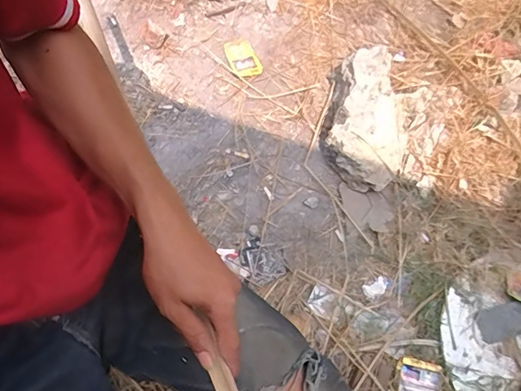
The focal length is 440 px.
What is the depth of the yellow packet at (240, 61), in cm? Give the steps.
Opposite edges: (235, 40), (249, 77)
Real size ≈ 9.3 cm
Apparent size = √((249 - 235)² + (77 - 40)²) = 40 px
Depth = focal length · real size / apparent size = 440 · 9.3 / 40 = 102.3 cm
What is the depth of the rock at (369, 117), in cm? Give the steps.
Opposite edges: (353, 53), (381, 191)
Real size ≈ 29.8 cm
Apparent size = √((381 - 353)² + (191 - 53)²) = 141 px
Depth = focal length · real size / apparent size = 440 · 29.8 / 141 = 93.0 cm
